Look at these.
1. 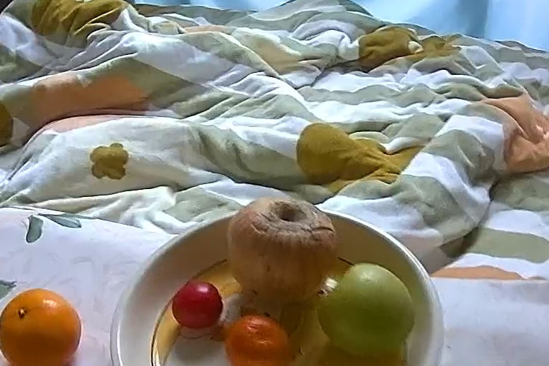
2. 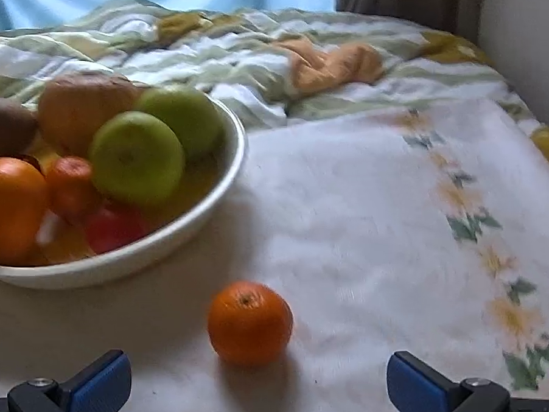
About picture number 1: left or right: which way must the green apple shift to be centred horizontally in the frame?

left

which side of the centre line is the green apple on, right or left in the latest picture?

left

